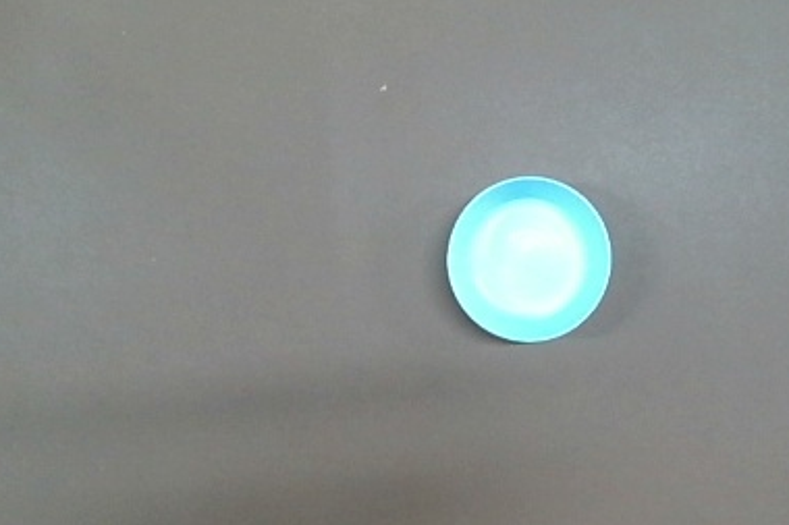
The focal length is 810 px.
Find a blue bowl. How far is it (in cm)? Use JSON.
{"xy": [526, 252], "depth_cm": 62.7}
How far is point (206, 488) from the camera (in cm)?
67.1
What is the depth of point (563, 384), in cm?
65.0
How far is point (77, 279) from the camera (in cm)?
64.6
